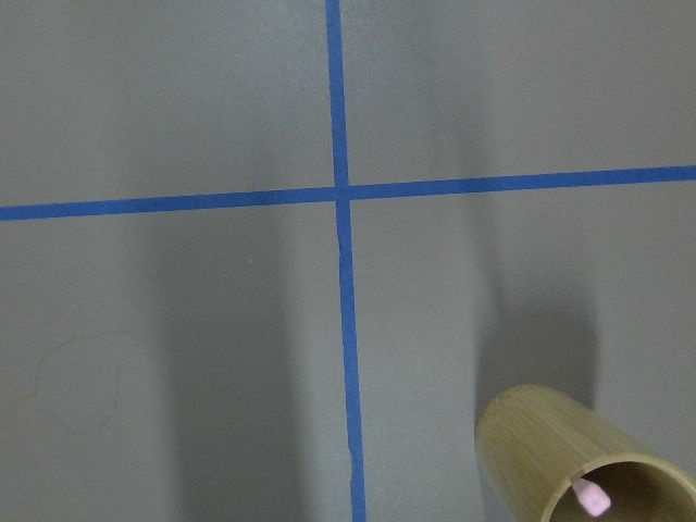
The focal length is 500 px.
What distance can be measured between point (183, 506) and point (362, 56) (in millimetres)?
345

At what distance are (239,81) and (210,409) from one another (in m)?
0.234

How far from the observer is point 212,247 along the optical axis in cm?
35.6

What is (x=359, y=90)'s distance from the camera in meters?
0.351

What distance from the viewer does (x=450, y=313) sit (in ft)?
1.161

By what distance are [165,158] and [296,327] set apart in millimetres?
151

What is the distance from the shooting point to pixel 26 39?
355 mm

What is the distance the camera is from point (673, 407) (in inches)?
13.86

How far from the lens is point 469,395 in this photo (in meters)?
0.355

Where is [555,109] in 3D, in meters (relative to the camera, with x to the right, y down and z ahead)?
(0.143, -0.104, 0.349)

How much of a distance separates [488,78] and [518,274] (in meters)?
0.138

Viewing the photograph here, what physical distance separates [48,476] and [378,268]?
0.284 meters

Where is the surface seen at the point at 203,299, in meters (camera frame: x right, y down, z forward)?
(-0.103, 0.029, 0.358)

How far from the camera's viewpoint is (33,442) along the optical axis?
1.191ft

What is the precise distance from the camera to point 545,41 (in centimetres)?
34.8

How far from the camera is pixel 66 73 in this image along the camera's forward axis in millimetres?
355

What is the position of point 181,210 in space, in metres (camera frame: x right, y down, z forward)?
(-0.119, -0.035, 0.356)

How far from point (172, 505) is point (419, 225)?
26.8cm
